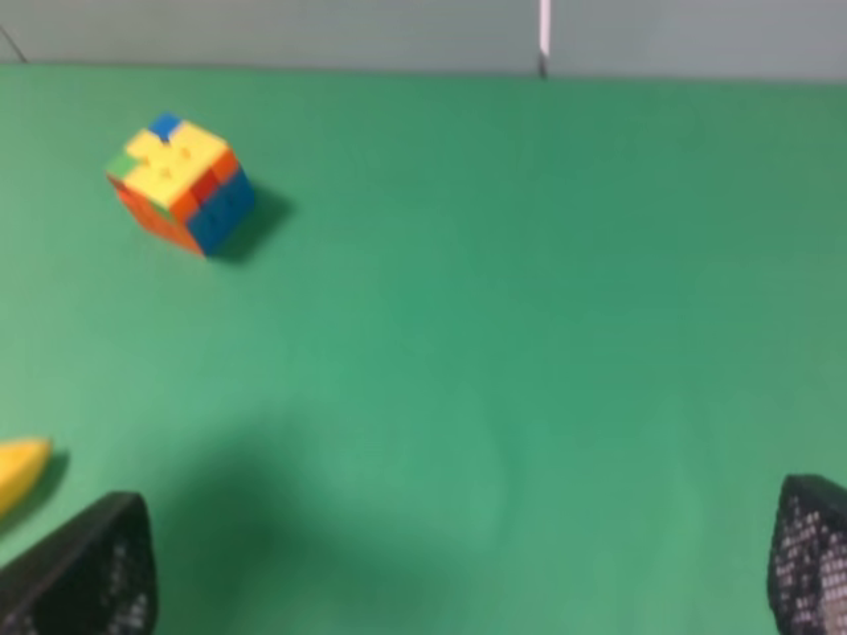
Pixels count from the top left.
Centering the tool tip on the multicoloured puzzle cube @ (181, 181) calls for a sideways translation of 14.1 centimetres to the left.
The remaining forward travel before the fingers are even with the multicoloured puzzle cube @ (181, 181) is 35.9 centimetres.
